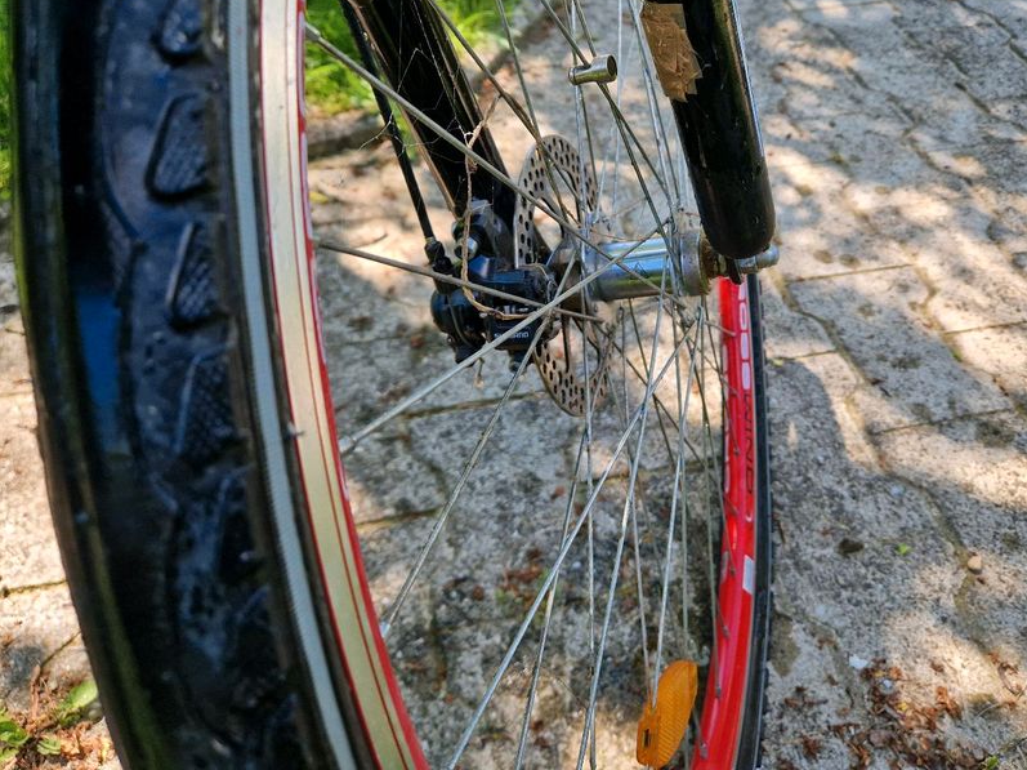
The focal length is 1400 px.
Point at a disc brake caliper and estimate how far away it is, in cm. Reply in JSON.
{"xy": [487, 288], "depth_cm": 67.6}
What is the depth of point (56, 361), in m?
0.431
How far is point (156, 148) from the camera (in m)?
0.432
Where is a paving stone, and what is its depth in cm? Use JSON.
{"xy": [897, 346], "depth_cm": 107.8}
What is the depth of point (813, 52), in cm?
148.0
